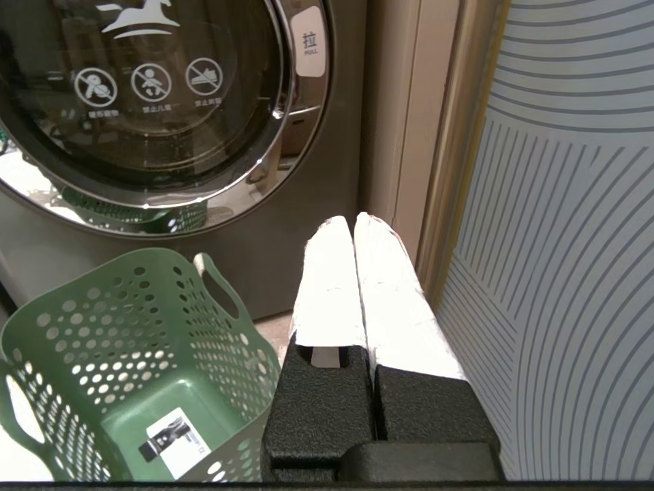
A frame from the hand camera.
Which of these is closer to the viewer: the spot at pixel x=561, y=33 or the label at x=175, y=436?
the spot at pixel x=561, y=33
Give an estimate of the distance between the label at x=175, y=436 and the laundry basket at x=136, y=369. Answer in cm.
14.1 cm
Which is nearest the camera out of the spot at pixel x=371, y=20 and the laundry basket at x=136, y=369?
the spot at pixel x=371, y=20
